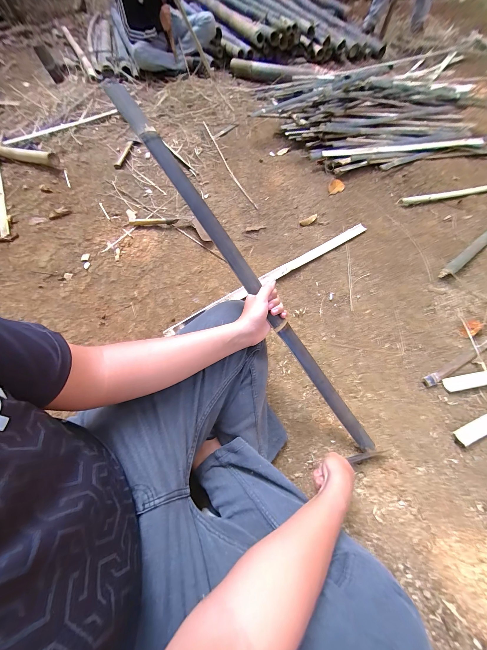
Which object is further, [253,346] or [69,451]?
[253,346]

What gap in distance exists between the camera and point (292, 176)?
111.4cm

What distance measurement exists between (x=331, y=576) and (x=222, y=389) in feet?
0.970

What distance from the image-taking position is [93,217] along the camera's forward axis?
1.048 meters

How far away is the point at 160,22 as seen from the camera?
1.304m

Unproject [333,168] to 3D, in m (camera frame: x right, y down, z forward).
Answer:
(0.434, -0.756, 1.094)

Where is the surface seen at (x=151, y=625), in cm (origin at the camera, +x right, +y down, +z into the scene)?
(-10.8, 35.2, 26.5)

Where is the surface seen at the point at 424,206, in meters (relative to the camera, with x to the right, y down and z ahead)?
(0.816, -0.534, 1.022)

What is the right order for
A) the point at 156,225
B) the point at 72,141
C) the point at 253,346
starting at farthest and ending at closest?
the point at 72,141
the point at 156,225
the point at 253,346

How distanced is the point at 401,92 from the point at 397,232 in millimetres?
1051

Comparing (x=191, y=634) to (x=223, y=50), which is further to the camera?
(x=223, y=50)

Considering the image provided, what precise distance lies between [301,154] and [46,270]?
130.8 centimetres

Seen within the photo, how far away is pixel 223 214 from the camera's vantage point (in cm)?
99.3

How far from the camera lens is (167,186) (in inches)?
43.39

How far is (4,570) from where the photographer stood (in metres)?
0.148

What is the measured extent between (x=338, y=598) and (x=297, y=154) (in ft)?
5.077

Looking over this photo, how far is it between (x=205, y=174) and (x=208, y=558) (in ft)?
4.458

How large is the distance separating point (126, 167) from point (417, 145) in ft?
4.930

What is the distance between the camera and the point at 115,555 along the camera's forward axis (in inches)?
9.50

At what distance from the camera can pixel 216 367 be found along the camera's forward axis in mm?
429

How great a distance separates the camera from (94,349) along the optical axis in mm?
343

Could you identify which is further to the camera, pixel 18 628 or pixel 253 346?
pixel 253 346

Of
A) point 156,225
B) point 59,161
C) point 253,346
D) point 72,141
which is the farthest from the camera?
point 72,141
